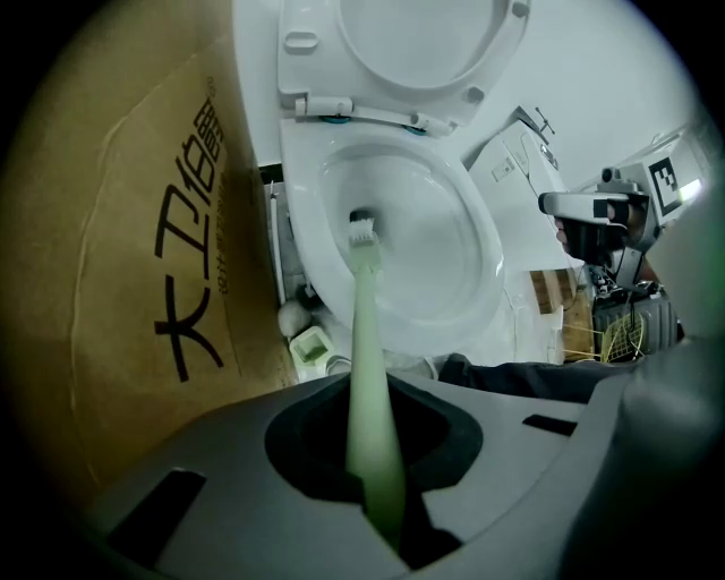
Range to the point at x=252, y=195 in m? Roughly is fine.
It's roughly 0.35 m from the lens.
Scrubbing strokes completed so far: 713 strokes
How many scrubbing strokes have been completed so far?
713 strokes
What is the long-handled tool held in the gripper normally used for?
It is a brush normally used for scrubbing toilets clean.
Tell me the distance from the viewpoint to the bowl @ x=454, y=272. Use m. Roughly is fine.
The camera is 0.31 m from the bowl @ x=454, y=272.
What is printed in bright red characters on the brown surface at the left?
The large characters there are black, not red.
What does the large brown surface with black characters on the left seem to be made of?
It seems to be made of cardboard.
